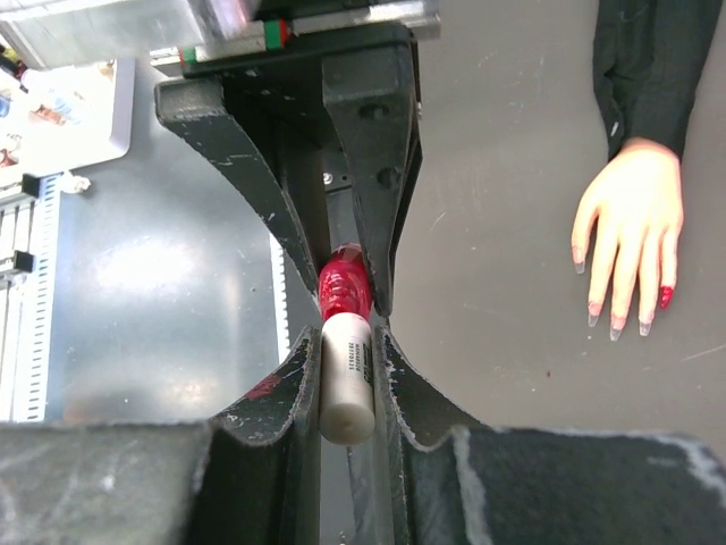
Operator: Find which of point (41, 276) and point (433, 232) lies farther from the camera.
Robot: Point (41, 276)
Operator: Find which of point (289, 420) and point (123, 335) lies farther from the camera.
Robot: Point (123, 335)
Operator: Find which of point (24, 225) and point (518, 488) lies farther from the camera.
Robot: Point (24, 225)
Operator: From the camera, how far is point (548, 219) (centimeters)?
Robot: 46.0 centimeters
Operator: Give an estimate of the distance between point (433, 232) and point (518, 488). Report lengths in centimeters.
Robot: 46.9 centimeters
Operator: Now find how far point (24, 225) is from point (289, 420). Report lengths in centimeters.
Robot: 77.9 centimeters
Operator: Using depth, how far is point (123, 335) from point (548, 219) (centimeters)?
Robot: 53.0 centimeters
